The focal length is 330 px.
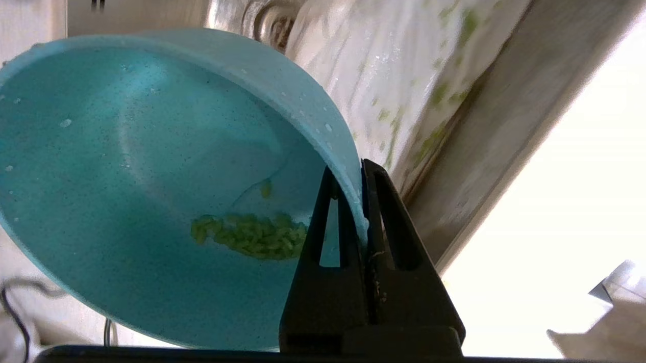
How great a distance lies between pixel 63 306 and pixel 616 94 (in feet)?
2.134

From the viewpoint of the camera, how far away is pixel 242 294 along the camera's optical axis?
0.526ft

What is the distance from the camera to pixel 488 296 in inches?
11.49

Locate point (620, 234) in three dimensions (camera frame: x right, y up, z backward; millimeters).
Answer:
(226, -40, -245)

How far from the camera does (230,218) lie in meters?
0.172

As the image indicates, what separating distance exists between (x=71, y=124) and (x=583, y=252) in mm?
340

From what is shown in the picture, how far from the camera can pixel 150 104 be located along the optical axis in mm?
140

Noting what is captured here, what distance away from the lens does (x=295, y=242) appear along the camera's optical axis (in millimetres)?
164

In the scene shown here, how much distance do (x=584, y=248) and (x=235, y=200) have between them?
269 millimetres

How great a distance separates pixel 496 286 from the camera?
11.26 inches

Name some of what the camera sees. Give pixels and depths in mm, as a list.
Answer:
- teal bowl [128,167]: 153 mm

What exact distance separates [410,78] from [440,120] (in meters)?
0.069

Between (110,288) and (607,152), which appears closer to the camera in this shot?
(110,288)

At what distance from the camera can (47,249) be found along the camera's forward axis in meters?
0.128

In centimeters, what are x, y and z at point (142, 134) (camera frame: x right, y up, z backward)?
(-8.1, 2.1, -14.8)

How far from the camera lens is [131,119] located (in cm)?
14.2

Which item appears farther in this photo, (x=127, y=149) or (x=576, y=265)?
(x=576, y=265)

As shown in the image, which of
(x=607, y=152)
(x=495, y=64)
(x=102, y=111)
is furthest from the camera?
(x=495, y=64)
